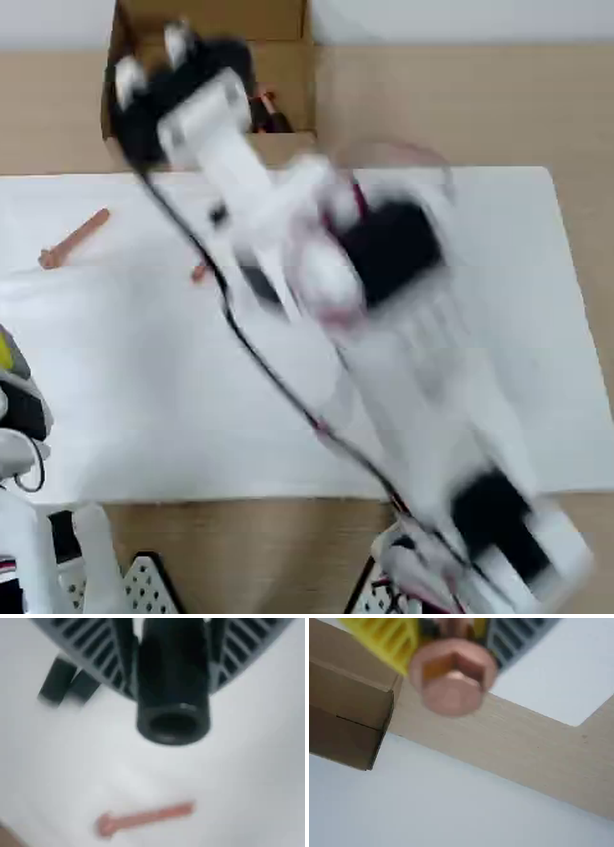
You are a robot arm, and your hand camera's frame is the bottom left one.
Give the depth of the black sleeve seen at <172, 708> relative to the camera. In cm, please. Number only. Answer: 7.3
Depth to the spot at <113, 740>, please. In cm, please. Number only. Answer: 33.3
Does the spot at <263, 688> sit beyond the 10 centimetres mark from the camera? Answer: yes
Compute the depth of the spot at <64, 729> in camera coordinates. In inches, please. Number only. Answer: 13.4
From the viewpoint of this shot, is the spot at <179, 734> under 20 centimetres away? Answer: yes
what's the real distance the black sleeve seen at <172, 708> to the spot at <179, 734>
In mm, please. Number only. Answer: 16
